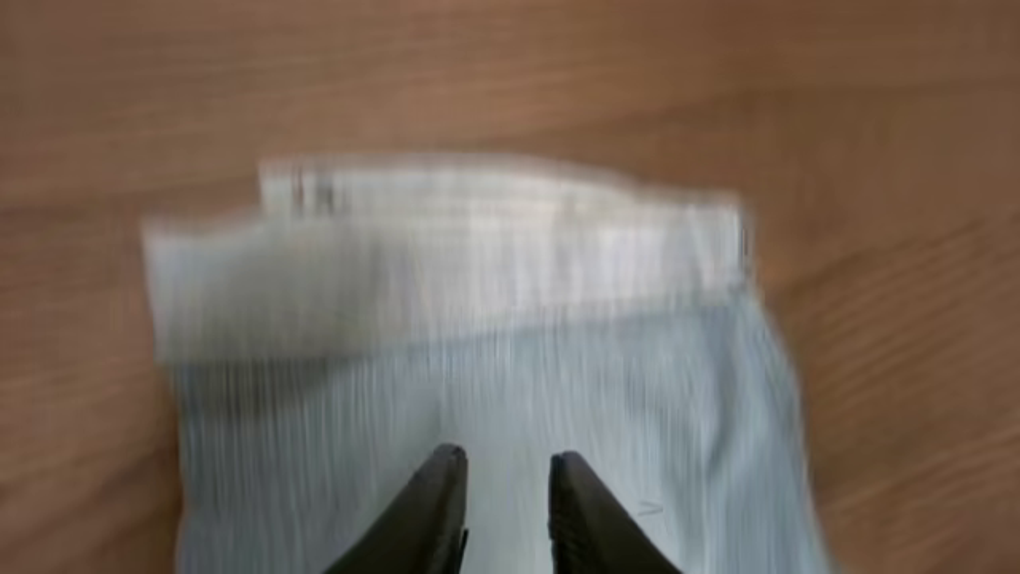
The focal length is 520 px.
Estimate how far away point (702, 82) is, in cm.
25.9
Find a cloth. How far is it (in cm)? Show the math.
Pixel: (494, 305)
Opposite edges: (166, 365), (788, 365)
Apparent size = 788 - 166 = 622 px
True size ≈ 27.0 cm
Depth = focal length * true size / apparent size = 520 * 27.0 / 622 = 22.6 cm
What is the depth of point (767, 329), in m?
0.256
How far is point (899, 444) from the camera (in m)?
0.275
